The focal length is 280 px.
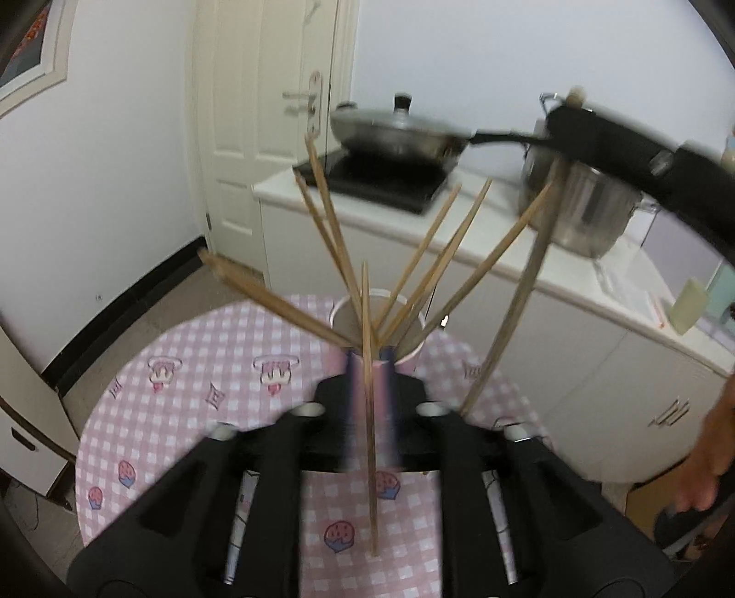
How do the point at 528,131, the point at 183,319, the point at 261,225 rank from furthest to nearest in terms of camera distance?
the point at 183,319, the point at 528,131, the point at 261,225

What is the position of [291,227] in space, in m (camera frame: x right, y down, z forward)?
(-0.154, -0.111, 0.532)

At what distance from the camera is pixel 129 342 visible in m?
1.004

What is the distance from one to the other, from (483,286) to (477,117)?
21.56 inches

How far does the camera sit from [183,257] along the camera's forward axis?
4.756 feet

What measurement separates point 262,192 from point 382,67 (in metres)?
0.564

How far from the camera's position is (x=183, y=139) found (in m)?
1.135

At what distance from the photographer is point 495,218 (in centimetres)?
52.9

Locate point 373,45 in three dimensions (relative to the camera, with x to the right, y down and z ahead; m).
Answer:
(0.010, -0.730, 0.645)

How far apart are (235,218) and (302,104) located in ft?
2.424

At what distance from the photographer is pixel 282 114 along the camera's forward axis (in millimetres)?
912

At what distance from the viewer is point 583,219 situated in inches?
16.27

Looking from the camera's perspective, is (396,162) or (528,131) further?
(528,131)

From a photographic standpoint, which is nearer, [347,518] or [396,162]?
[347,518]

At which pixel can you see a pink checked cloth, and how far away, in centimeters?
(206, 367), 28.7 centimeters

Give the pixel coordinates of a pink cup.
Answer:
(376, 305)

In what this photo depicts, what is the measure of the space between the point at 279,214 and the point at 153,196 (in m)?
1.165

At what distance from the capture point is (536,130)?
0.448 m

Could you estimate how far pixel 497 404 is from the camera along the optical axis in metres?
0.287
